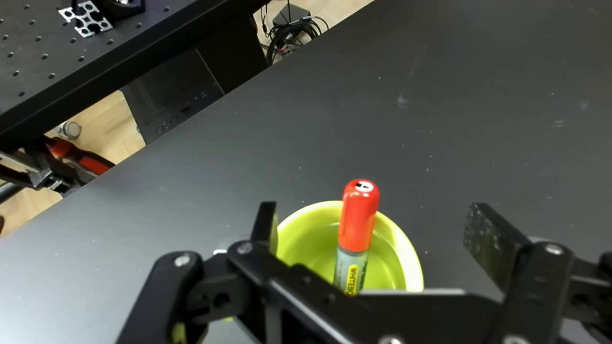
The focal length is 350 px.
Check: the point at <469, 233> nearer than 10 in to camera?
Yep
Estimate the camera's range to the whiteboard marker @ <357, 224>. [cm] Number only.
17.9
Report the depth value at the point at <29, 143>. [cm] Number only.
34.8
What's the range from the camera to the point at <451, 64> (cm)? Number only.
33.8
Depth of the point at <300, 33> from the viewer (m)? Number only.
1.346
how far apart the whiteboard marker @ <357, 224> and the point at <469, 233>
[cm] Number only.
5.2
